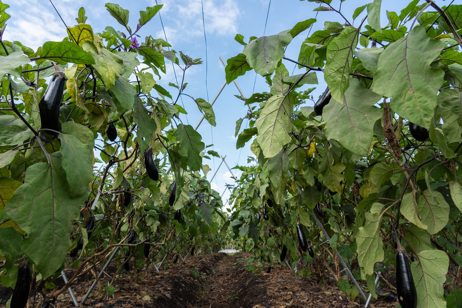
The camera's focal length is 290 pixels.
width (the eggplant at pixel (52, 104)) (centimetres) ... 5.4
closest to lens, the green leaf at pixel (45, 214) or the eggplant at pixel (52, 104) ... green leaf
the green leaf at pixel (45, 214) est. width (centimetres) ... 15.3
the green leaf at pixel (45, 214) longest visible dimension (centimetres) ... 26.8
